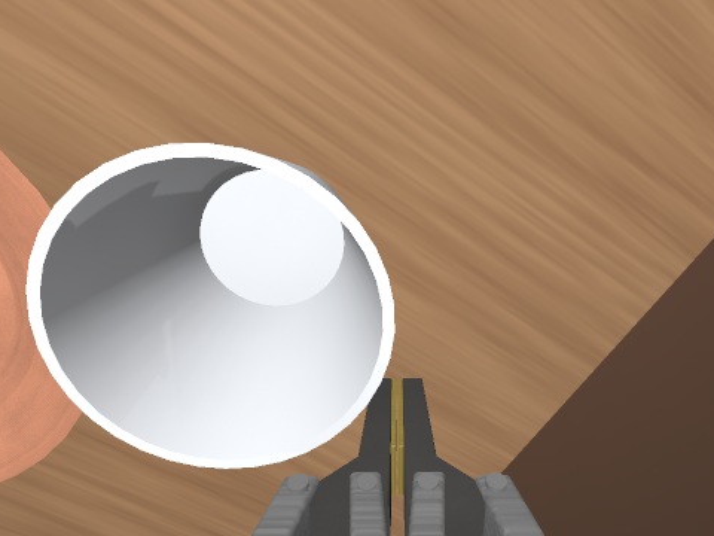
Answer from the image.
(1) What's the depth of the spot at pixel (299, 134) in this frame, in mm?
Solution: 179 millimeters
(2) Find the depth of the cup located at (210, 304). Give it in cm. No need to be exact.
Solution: 18 centimeters
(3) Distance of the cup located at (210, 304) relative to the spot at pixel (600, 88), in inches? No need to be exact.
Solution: 6 inches
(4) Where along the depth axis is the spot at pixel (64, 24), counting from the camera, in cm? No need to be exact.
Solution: 17 centimeters
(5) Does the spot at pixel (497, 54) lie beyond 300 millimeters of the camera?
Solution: No
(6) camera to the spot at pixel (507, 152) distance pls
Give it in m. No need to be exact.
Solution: 0.18 meters
